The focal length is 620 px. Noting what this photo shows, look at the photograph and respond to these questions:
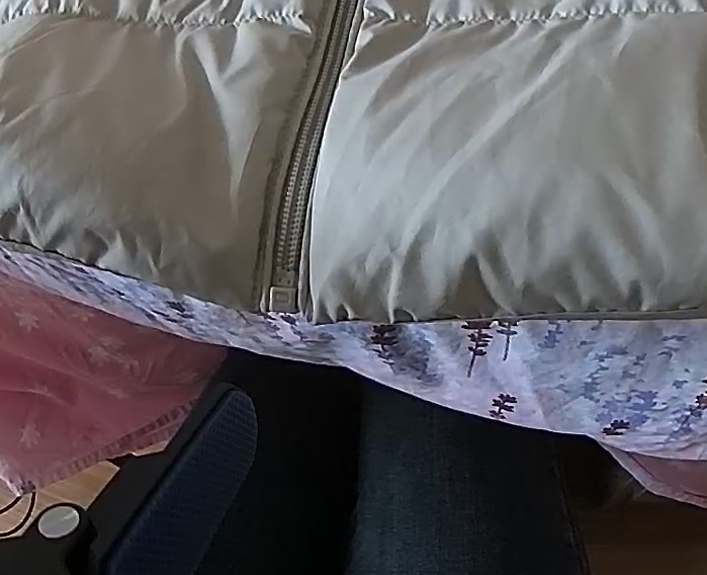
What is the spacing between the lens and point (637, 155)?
12.8 cm

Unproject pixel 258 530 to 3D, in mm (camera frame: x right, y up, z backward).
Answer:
(-62, -141, -342)

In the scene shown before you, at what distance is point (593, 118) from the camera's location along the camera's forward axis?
0.134m

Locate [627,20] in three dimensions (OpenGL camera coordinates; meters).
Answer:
(0.075, 0.075, -0.150)

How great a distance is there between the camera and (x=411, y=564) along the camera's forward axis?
31.3 centimetres

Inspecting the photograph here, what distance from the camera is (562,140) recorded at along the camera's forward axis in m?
0.134

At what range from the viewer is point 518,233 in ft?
0.444

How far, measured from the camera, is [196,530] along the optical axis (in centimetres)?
9.5

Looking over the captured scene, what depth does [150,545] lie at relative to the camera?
0.081 m

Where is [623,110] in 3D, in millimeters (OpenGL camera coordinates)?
(64, 42, -134)

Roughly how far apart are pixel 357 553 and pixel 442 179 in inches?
10.44

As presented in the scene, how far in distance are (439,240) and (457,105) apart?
0.111ft

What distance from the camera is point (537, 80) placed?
0.468 feet

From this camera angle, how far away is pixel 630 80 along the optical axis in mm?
137

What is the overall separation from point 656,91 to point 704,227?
3.8 cm
